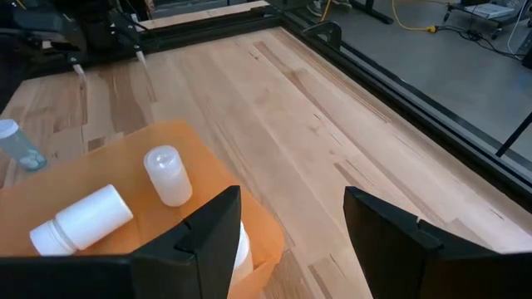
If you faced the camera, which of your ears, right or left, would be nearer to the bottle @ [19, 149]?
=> Right
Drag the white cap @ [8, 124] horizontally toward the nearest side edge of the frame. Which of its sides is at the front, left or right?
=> Left
